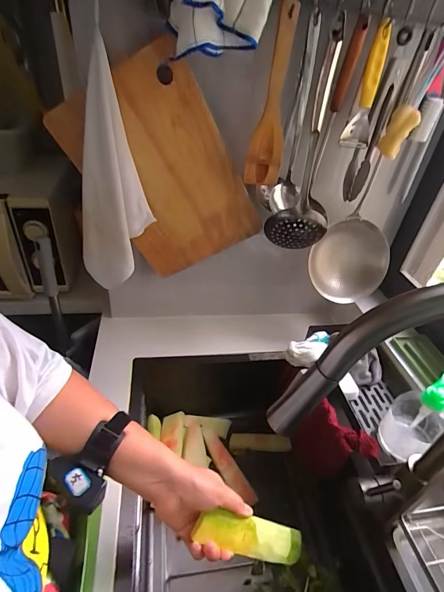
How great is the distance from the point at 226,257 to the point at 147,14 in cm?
56.2

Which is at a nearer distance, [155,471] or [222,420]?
[155,471]

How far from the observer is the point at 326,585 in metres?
0.566

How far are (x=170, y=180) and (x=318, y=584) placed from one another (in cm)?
76.1

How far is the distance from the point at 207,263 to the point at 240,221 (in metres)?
0.312

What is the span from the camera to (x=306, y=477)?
2.328 feet

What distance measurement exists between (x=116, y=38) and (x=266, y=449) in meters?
0.839

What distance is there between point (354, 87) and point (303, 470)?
743 mm

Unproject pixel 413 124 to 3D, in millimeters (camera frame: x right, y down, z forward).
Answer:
(303, -271, 516)

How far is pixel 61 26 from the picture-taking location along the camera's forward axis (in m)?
0.637

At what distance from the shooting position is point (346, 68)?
0.497 metres

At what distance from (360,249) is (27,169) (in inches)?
32.96

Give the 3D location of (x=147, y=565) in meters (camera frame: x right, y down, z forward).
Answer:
(-0.129, 0.468, 0.567)

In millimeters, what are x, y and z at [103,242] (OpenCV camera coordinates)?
(-224, -101, 617)

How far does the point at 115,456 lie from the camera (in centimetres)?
39.1

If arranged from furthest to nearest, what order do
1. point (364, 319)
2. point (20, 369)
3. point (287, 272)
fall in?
point (287, 272) > point (20, 369) > point (364, 319)

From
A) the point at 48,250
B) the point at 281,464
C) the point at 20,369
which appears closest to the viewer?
the point at 20,369

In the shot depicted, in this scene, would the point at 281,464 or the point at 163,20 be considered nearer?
the point at 163,20

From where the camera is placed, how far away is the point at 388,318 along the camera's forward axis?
10.48 inches

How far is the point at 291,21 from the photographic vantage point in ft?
1.496

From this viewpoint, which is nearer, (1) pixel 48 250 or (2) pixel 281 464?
(1) pixel 48 250

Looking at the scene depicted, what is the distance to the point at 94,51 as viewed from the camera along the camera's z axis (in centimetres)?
44.4

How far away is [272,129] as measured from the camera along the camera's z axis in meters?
0.507
